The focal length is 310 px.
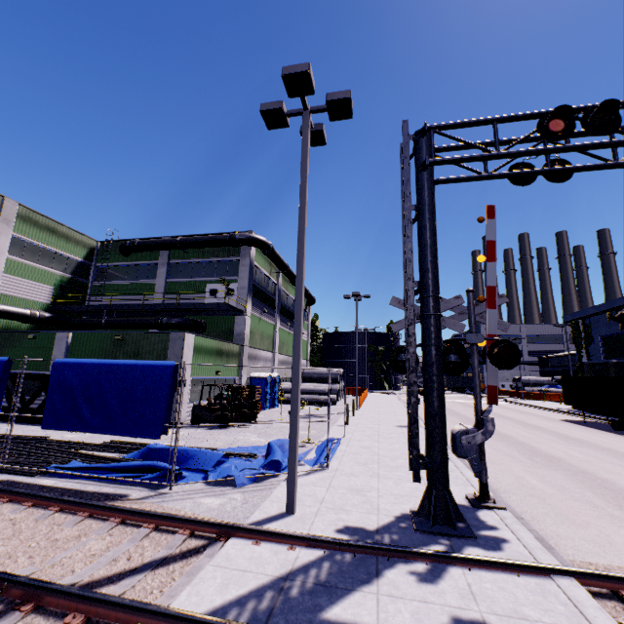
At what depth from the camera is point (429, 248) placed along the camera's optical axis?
23.3ft

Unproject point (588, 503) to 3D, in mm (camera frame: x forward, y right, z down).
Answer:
(8195, 7261, 5032)

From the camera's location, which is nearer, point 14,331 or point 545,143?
point 545,143

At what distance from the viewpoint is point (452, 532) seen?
573 cm

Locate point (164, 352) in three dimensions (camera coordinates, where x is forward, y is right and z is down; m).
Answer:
(17.89, -8.47, 2.32)

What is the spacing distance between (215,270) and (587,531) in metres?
26.7

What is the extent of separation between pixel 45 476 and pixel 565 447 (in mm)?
20894

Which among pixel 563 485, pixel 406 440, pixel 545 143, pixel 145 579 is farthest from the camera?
pixel 406 440

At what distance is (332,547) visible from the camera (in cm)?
518

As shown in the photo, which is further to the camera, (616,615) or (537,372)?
(537,372)

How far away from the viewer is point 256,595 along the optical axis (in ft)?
13.3

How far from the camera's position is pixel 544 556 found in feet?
16.8

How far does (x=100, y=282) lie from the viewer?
29766 millimetres

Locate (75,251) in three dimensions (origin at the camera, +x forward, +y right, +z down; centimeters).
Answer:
(2842, -2154, -555)

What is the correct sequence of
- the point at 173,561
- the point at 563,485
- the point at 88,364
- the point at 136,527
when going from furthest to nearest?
the point at 563,485 → the point at 88,364 → the point at 136,527 → the point at 173,561

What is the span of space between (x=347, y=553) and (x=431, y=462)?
237 centimetres

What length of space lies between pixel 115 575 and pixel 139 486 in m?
4.06

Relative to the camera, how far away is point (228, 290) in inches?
1054

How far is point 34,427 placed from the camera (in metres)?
15.3

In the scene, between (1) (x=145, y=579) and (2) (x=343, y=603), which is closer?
(2) (x=343, y=603)

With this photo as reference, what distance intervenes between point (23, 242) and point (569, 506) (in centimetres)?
3501

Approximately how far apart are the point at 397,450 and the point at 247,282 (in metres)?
18.5

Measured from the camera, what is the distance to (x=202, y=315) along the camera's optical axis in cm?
2645
